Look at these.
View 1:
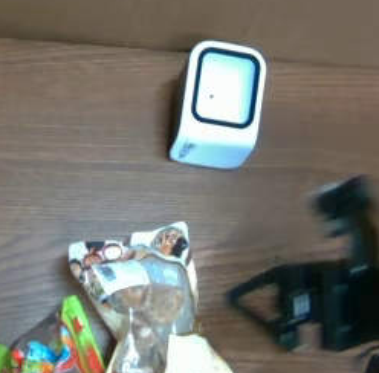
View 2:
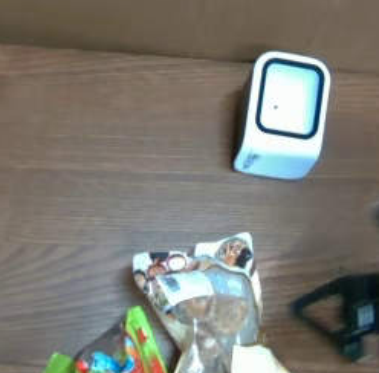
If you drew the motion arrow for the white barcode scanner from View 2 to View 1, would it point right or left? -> left
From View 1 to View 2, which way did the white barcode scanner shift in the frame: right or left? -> right
